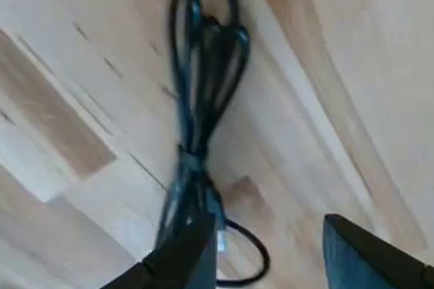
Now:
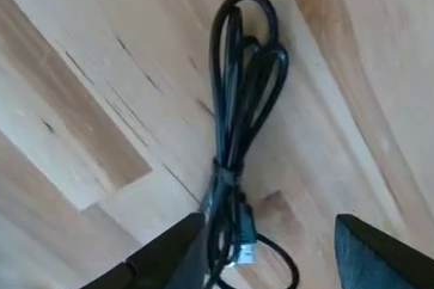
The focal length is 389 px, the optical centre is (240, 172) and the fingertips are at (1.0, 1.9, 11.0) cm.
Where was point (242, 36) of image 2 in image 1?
[200, 16]
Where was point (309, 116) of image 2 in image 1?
[273, 98]
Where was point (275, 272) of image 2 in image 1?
[246, 257]
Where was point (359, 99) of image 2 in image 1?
[323, 80]
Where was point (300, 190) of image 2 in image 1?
[268, 174]
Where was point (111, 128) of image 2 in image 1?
[73, 117]
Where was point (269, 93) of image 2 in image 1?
[233, 76]
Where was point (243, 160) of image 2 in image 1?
[208, 145]
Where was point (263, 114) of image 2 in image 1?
[227, 97]
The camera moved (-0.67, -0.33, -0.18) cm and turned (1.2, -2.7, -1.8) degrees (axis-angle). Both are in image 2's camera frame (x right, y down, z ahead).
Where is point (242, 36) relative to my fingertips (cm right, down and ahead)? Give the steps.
Same point in image 1: (200, 16)
Lens distortion: small
Corrected for the turn = (200, 16) rotated by (-1.2, 2.7, 1.8) degrees = (223, 25)
Disparity in x = 223 − 242 = -19 px
Pixels from centre = 223 − 240 = -17 px
Depth = (focal length × move right − pixels from centre × move ahead) / disparity = (389 × (-0.67) − (-17) × (-0.18)) / (-19) = (-260.63 − 3.06) / (-19) = -263.69 / (-19) = 13.9 cm
Right of the camera = (x − centre x) × depth / focal length = (242 − 240) × 13.9 / 389 = 0.1 cm
Down from the camera = (y − centre y) × depth / focal length = (36 − 172) × 13.9 / 389 = -4.9 cm
From the fingertips = (right, down, depth) − fingertips = (0.1, -4.9, 13.9) − (1.0, 1.9, 11.0) = (-0.9, -6.8, 2.9) cm
If I closed now, would that point be between the fingertips? no
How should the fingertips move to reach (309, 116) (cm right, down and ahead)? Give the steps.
Same point in image 1: (273, 98)
Lens distortion: small
Corrected for the turn = (273, 98) rotated by (-1.2, 2.7, 1.8) degrees = (294, 107)
Disparity in x = 294 − 309 = -15 px
Pixels from centre = 294 − 240 = 54 px
Depth = (focal length × move right − pixels from centre × move ahead) / disparity = (389 × (-0.67) − 54 × (-0.18)) / (-15) = (-260.63 − (-9.72)) / (-15) = -250.91 / (-15) = 16.7 cm
Right of the camera = (x − centre x) × depth / focal length = (309 − 240) × 16.7 / 389 = 3.0 cm
Down from the camera = (y − centre y) × depth / focal length = (116 − 172) × 16.7 / 389 = -2.4 cm
From the fingertips = (right, down, depth) − fingertips = (3.0, -2.4, 16.7) − (1.0, 1.9, 11.0) = (2.0, -4.3, 5.7) cm
If I closed now, would that point be between the fingertips? no
